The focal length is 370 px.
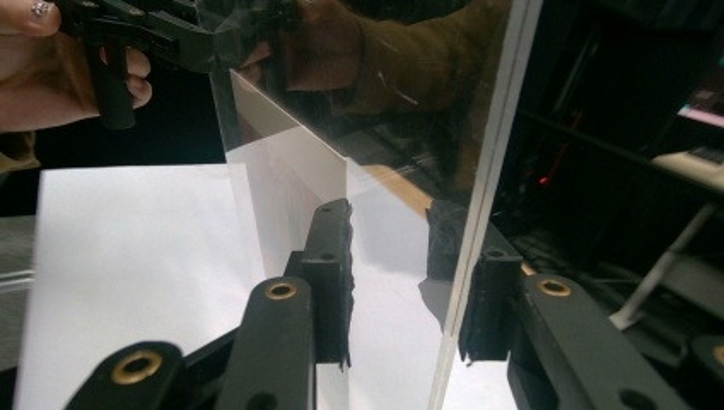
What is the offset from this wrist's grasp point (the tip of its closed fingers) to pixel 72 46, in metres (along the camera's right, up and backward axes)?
(-0.222, 0.123, -0.159)

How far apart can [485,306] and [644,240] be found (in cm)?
206.1

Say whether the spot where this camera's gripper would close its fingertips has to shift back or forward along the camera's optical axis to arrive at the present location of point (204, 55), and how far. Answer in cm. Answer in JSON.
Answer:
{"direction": "forward", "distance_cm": 10.0}

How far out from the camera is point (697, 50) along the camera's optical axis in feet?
4.29

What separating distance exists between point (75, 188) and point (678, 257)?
1.84m

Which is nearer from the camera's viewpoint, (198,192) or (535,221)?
(198,192)

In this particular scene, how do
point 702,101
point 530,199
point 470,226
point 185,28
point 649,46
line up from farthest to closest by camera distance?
1. point 530,199
2. point 649,46
3. point 702,101
4. point 185,28
5. point 470,226

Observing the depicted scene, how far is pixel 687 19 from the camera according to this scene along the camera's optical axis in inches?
51.86

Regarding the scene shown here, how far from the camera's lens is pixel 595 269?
186.8 centimetres

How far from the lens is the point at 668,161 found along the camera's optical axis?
1.09 metres

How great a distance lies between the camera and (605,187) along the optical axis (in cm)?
165.1

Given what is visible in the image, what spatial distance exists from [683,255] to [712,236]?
4.86 inches

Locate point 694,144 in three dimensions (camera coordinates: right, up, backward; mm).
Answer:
(1176, 213, -1302)

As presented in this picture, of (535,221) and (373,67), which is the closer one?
(373,67)

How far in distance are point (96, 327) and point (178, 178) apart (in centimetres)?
28.1

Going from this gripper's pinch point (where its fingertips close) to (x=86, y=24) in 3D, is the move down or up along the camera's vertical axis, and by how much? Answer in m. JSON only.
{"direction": "up", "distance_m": 0.110}

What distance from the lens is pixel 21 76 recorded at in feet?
0.88

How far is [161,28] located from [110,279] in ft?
0.88

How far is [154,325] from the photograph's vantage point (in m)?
0.33

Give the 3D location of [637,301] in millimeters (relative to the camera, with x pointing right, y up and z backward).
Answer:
(1125, -394, -1498)

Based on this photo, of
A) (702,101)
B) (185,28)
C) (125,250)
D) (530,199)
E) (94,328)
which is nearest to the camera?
(185,28)

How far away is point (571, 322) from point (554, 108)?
6.989 feet

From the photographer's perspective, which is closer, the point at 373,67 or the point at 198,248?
the point at 373,67

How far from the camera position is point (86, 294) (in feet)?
1.12

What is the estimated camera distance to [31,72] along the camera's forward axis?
271 millimetres

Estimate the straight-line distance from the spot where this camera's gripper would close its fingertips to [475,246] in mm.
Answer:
40

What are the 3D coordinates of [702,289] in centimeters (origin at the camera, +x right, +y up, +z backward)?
(127.8, -31.8, -138.1)
